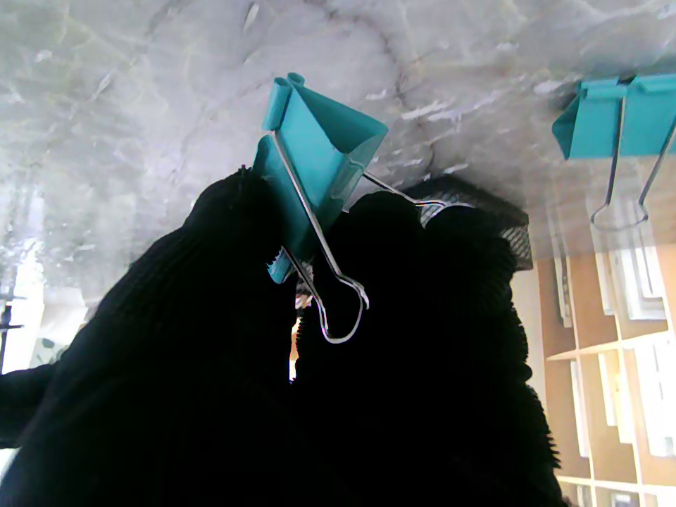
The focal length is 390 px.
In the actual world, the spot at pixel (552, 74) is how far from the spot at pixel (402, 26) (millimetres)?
I'd say 59 mm.

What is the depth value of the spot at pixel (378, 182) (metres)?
Roughly 0.218 m.

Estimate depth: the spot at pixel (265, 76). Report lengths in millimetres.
That's 130 mm.

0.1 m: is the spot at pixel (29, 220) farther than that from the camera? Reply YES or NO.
YES

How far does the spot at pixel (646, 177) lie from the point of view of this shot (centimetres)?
22.0 cm, roughly.

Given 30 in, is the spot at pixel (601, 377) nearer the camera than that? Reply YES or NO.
YES

